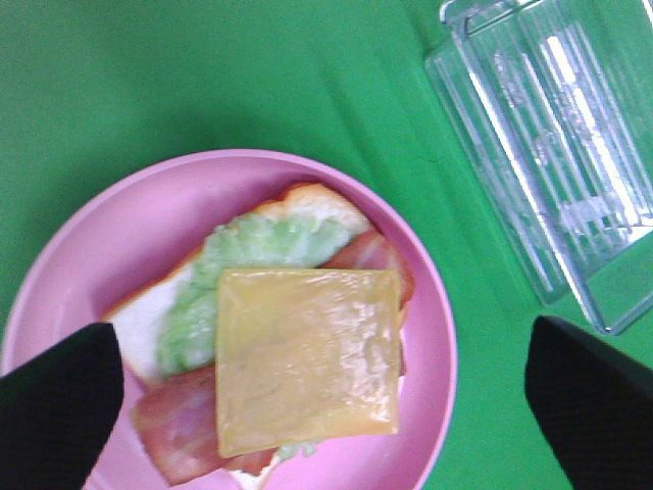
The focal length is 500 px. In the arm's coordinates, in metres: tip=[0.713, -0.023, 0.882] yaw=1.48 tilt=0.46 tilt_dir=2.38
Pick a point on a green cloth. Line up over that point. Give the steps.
Green cloth: pixel (116, 87)
Where the gripper would land: (243, 286)
Offset right in the image ≈ -0.058 m
Offset up in the image ≈ 0.094 m
Image right, in the arm's axes = (cos(yaw), sin(yaw)) = (cos(1.48), sin(1.48)) = (0.091, 0.996)
Image up, in the arm's axes = (-sin(yaw), cos(yaw)) = (-0.996, 0.091)
Move = offset right × image right + offset up × image up = -0.058 × (0.091, 0.996) + 0.094 × (-0.996, 0.091) = (-0.099, -0.049) m
Goal = tip + move = (0.713, -0.023) + (-0.099, -0.049) = (0.614, -0.072) m
Distance to move = √((-0.099)² + (-0.049)²) = 0.110 m
Lined up to begin with (within 0.02 m)? 0.110 ≥ 0.02, so no
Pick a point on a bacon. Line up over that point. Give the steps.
Bacon: pixel (173, 418)
Where the gripper would land: (243, 286)
Offset right in the image ≈ -0.030 m
Offset up in the image ≈ -0.057 m
Image right, in the arm's axes = (cos(yaw), sin(yaw)) = (cos(1.48), sin(1.48)) = (0.091, 0.996)
Image up, in the arm's axes = (-sin(yaw), cos(yaw)) = (-0.996, 0.091)
Move = offset right × image right + offset up × image up = -0.030 × (0.091, 0.996) + (-0.057) × (-0.996, 0.091) = (0.054, -0.035) m
Goal = tip + move = (0.713, -0.023) + (0.054, -0.035) = (0.767, -0.058) m
Distance to move = √(0.054² + (-0.035)²) = 0.064 m
Lined up to begin with (within 0.02 m)? 0.064 ≥ 0.02, so no
